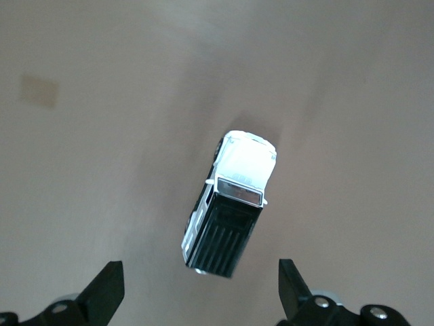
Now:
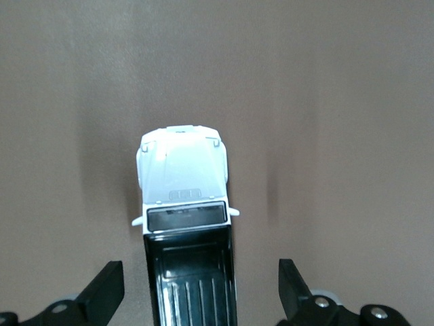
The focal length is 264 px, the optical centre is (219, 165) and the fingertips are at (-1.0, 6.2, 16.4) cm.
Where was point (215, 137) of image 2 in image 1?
[274, 153]
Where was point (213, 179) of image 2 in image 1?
[261, 177]
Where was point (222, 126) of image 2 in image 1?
[277, 148]
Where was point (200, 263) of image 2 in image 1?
[237, 221]
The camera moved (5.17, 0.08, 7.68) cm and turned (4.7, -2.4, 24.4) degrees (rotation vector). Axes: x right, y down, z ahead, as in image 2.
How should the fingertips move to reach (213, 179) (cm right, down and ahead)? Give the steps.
Match in image 1: (261, 177)
Lens distortion: small
Corrected for the turn = (261, 177) rotated by (-4.7, 2.4, -24.4) degrees = (278, 177)
Disparity in x = 278 - 213 = 65 px
Pixels from centre = 278 - 219 = 59 px
Depth = (focal length × move right - pixels from centre × move ahead) / disparity = (264 × 5.17 - 59 × 7.68) / 65 = (1364.88 - 453.12) / 65 = 911.76 / 65 = 14.0 cm
Right of the camera = (x - centre x) × depth / focal length = (213 - 219) × 14.0 / 264 = -0.3 cm
Down from the camera = (y - centre y) × depth / focal length = (179 - 165) × 14.0 / 264 = 0.7 cm
From the fingertips = (right, down, depth) - fingertips = (-0.3, 0.7, 14.0) - (-1.0, 6.2, 16.4) = (0.7, -5.5, -2.4) cm
Between the fingers? no
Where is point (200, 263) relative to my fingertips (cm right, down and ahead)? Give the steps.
Match in image 1: (237, 221)
Lens distortion: small
Corrected for the turn = (237, 221) rotated by (-4.7, 2.4, -24.4) degrees = (275, 229)
Disparity in x = 275 - 200 = 75 px
Pixels from centre = 275 - 219 = 56 px
Depth = (focal length × move right - pixels from centre × move ahead) / disparity = (264 × 5.17 - 56 × 7.68) / 75 = (1364.88 - 430.08) / 75 = 934.8 / 75 = 12.5 cm
Right of the camera = (x - centre x) × depth / focal length = (200 - 219) × 12.5 / 264 = -0.9 cm
Down from the camera = (y - centre y) × depth / focal length = (263 - 165) × 12.5 / 264 = 4.6 cm
From the fingertips = (right, down, depth) - fingertips = (-0.9, 4.6, 12.5) - (-1.0, 6.2, 16.4) = (0.1, -1.6, -3.9) cm
Between the fingers? no
